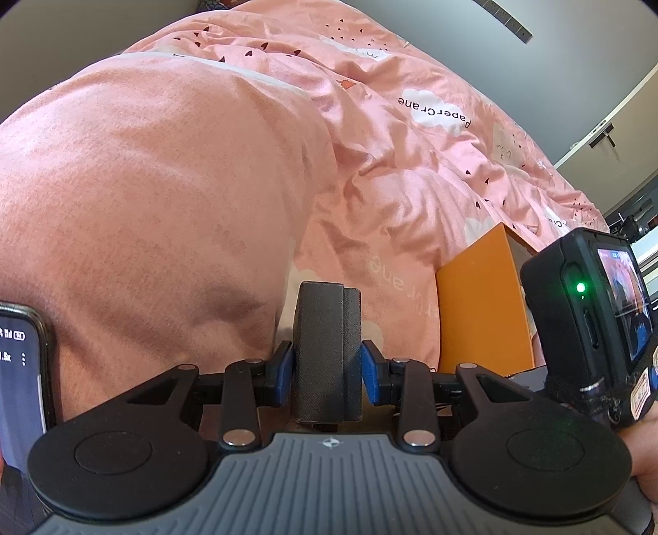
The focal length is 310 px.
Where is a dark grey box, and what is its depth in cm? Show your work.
Pixel: (327, 354)
Opposite edges: (326, 282), (326, 424)
Apparent size = 424 - 282 = 142 px
Real size ≈ 7.0 cm
Distance = focal length * real size / apparent size = 310 * 7.0 / 142 = 15.3 cm
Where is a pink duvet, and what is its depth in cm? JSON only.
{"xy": [390, 173], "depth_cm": 37.5}
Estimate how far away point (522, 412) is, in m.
0.06
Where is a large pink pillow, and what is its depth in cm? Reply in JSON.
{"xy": [144, 206], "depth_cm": 9.2}
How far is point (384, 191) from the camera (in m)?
0.34
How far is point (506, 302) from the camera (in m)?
0.25
